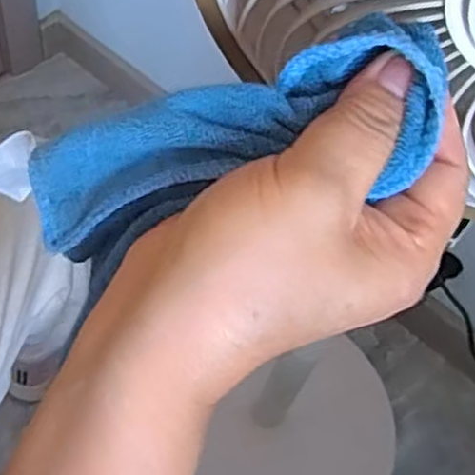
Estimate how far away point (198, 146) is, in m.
0.210
